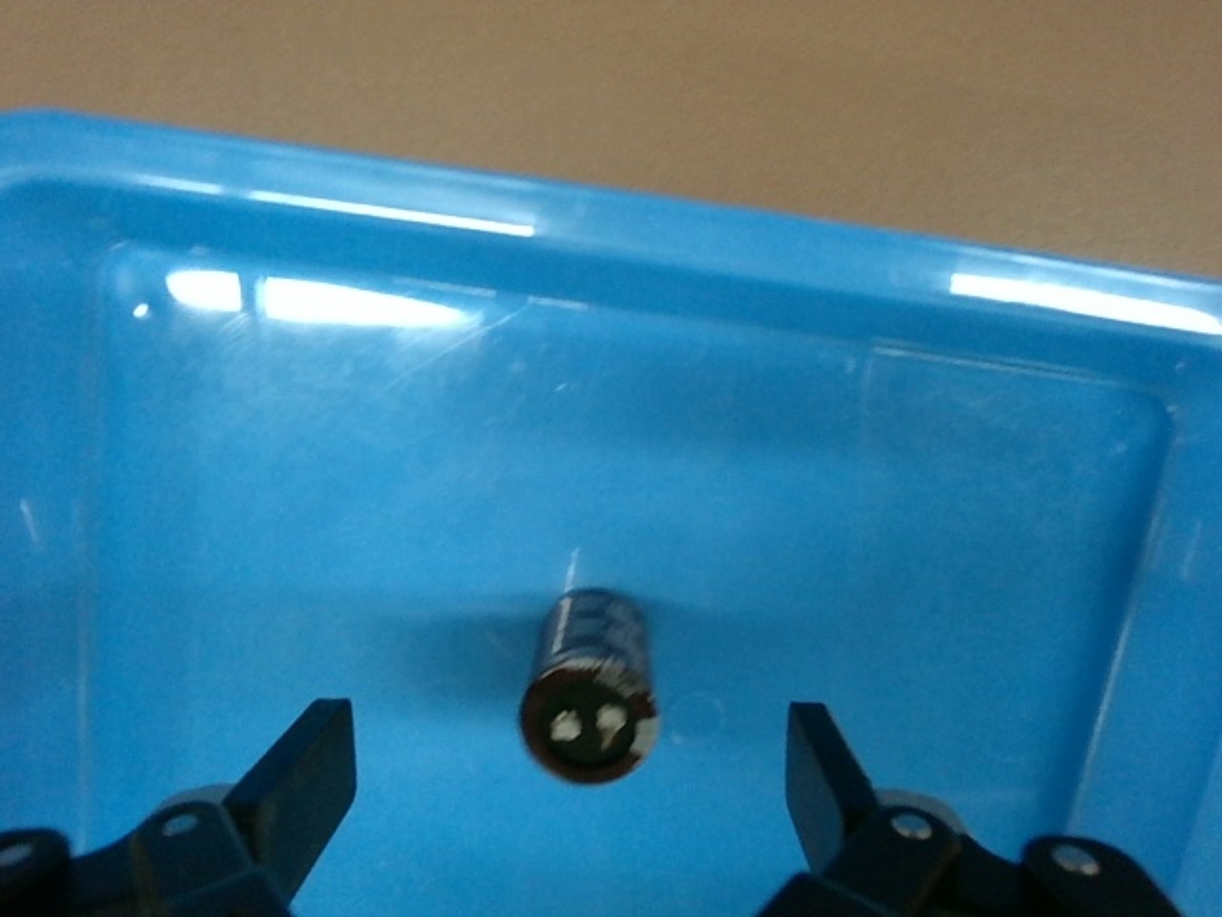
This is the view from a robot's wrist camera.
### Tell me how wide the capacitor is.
2.7 cm

